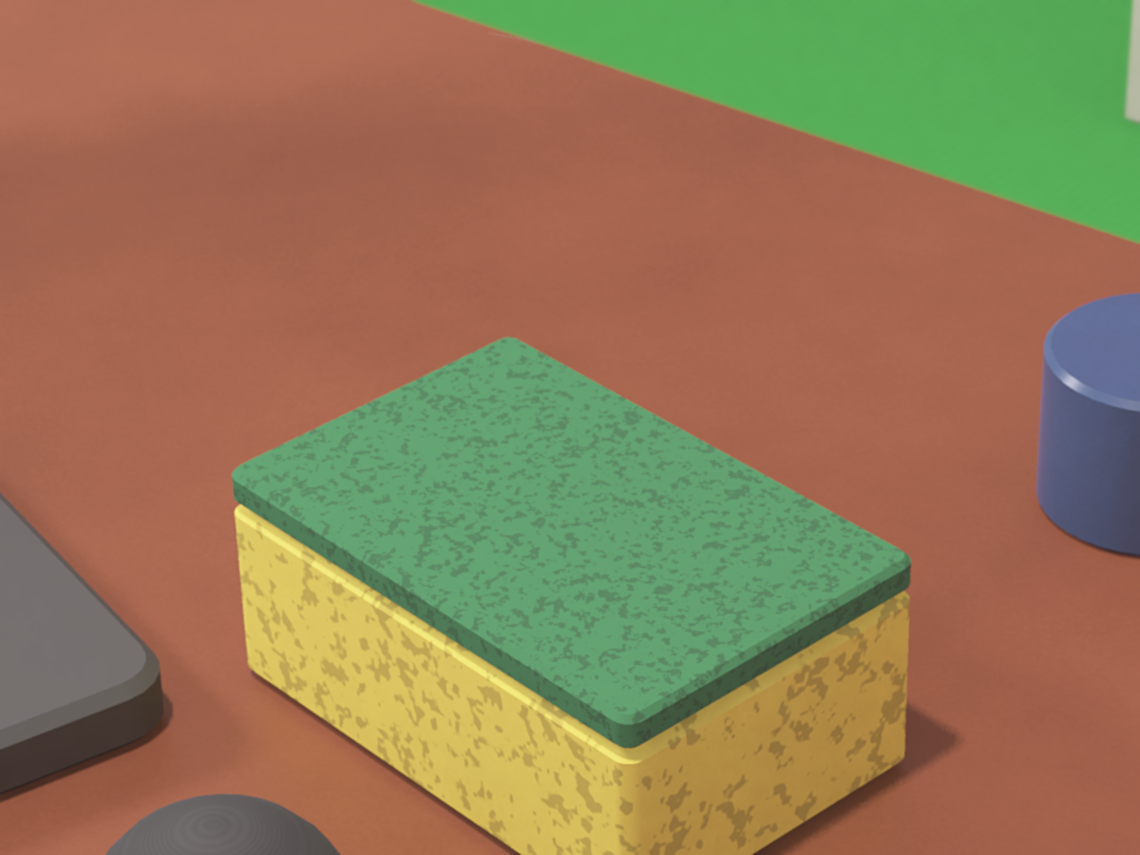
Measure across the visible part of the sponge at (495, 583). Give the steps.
True size ≈ 10.7 cm
Endpoints: (261, 455), (862, 784)
Apparent size = sqrt((862 - 261)^2 + (784 - 455)^2) = 685 px
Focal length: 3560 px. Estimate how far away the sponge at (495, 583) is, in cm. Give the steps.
Depth = focal length * true size / apparent size = 3560 * 10.7 / 685 = 55.6 cm
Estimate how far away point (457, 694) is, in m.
0.53
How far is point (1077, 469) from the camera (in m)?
0.60
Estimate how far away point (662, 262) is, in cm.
69.0
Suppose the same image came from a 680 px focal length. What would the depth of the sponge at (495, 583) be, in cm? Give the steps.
Depth = focal length * true size / apparent size = 680 * 10.7 / 685 = 10.6 cm
